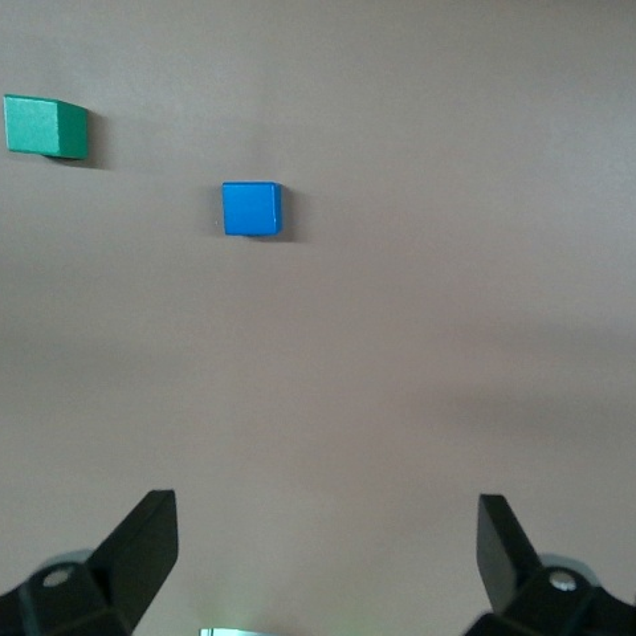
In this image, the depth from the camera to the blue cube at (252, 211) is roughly 49 cm.
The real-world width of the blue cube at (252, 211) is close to 6 cm.
